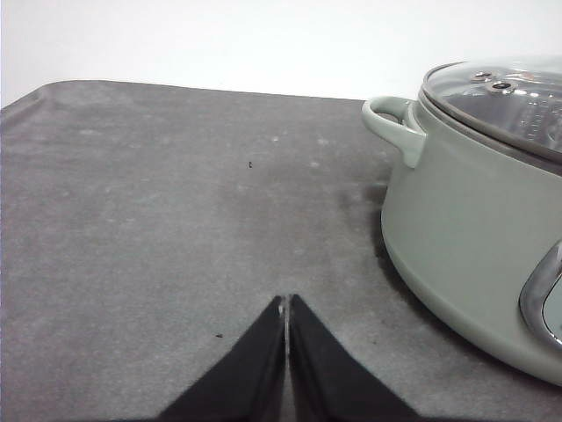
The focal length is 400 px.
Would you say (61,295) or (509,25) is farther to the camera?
(509,25)

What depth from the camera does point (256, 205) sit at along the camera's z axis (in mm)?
395

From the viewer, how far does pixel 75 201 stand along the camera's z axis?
37.5 centimetres

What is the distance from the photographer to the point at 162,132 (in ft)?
1.740

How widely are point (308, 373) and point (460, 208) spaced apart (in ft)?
0.572

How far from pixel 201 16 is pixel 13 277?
1.694ft

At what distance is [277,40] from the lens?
2.216 feet

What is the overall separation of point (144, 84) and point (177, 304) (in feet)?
1.784

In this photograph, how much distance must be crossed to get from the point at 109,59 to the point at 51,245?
0.472m

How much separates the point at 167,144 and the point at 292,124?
0.621 ft

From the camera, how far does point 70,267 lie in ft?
0.984

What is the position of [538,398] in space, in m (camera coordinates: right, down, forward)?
(0.145, 0.111, 0.236)

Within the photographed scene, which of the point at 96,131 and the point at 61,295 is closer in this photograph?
the point at 61,295

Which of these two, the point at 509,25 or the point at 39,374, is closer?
the point at 39,374

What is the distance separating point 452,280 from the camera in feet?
0.786

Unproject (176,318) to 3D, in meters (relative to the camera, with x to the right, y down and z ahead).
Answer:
(-0.077, 0.072, 0.266)

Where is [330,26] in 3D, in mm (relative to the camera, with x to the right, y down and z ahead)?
(64, -305, 666)

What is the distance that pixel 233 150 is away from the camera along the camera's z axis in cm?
50.1

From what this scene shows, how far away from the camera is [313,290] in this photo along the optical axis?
0.981ft

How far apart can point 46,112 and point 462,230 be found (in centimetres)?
56.6

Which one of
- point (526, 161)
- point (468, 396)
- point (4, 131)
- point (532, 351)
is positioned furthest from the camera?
point (4, 131)

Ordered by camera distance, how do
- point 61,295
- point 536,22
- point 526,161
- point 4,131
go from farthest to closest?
1. point 536,22
2. point 4,131
3. point 61,295
4. point 526,161

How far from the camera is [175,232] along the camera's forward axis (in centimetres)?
34.7
